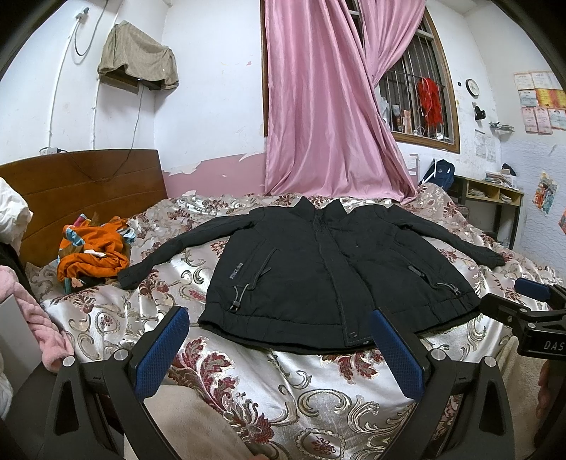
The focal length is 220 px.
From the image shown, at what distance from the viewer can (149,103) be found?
1.241 metres

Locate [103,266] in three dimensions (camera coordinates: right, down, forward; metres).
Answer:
(-0.535, 0.061, 0.505)

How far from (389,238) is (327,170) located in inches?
42.89

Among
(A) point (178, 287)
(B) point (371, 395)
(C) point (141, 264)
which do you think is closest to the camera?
(B) point (371, 395)

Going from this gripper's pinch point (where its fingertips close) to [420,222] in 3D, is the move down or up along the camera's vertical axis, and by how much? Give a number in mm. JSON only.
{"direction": "up", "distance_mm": 113}

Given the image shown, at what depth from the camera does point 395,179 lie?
1.380m

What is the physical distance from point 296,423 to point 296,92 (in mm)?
1663

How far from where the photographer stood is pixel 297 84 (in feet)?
3.990

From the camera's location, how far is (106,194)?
874mm

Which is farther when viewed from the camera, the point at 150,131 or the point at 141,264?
the point at 150,131

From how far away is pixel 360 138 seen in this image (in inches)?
50.96

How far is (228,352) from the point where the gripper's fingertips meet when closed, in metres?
0.170

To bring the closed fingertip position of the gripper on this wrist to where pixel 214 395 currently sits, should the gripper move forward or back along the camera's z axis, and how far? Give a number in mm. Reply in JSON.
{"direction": "forward", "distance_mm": 76}

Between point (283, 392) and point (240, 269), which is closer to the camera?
point (283, 392)

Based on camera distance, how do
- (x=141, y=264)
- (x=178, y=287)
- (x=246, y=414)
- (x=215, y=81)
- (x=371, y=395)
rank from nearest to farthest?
(x=246, y=414), (x=371, y=395), (x=178, y=287), (x=141, y=264), (x=215, y=81)

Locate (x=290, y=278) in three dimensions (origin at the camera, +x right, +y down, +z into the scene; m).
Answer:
(0.021, 0.054, 0.373)

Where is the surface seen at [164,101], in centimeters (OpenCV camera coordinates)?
(-94.1, -120.0, 131.7)

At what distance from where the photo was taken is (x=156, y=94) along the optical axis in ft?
4.234

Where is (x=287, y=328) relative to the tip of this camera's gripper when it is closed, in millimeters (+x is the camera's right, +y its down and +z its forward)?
(13, 81, 163)

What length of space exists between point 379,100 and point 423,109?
18.01 inches

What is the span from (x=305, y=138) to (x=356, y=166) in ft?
1.308

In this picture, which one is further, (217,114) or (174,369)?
(217,114)

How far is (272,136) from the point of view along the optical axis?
1307mm

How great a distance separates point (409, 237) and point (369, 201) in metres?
0.790

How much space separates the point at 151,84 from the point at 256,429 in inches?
77.79

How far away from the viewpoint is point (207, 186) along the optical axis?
1.591m

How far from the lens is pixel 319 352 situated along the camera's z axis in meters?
0.285
